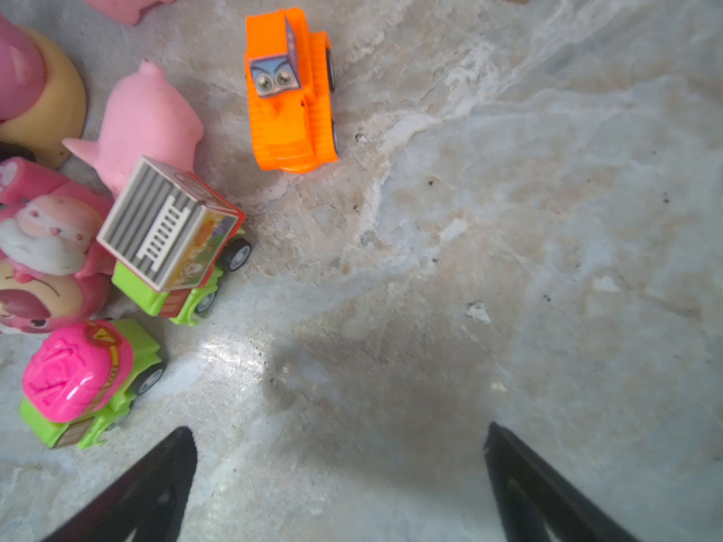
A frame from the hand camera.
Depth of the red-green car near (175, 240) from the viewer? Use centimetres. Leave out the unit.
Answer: 8.5
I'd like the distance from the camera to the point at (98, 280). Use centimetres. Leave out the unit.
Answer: 11.0
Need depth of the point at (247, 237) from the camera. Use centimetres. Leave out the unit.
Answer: 12.1
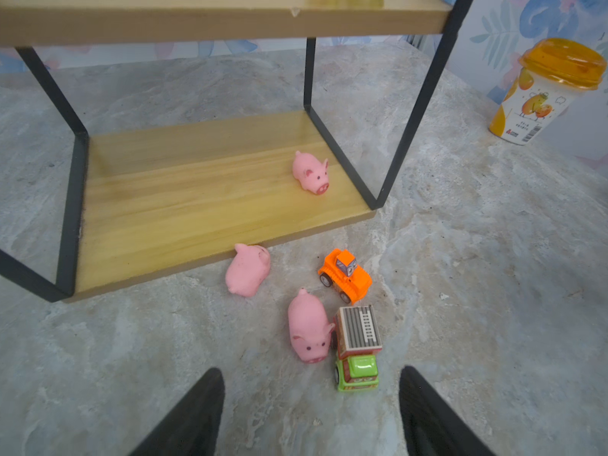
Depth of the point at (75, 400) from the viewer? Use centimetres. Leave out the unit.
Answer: 17.4
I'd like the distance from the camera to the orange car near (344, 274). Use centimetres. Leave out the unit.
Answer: 21.9
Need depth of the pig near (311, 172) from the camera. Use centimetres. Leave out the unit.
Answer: 26.8
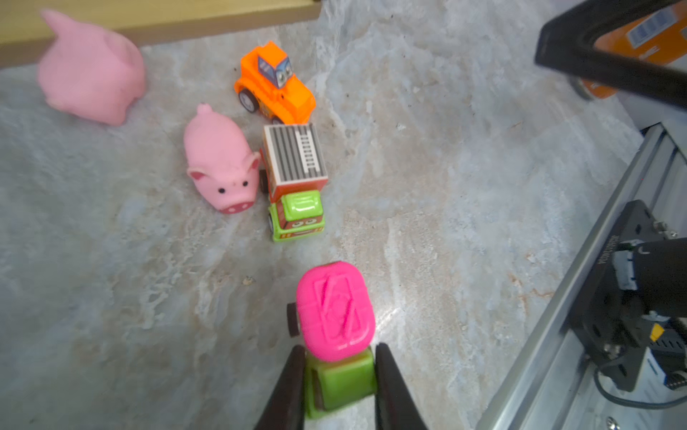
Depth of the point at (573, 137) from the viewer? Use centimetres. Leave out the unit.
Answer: 27.9
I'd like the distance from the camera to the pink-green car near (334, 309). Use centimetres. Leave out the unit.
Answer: 7.8
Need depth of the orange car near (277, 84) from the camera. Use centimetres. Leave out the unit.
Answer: 13.3
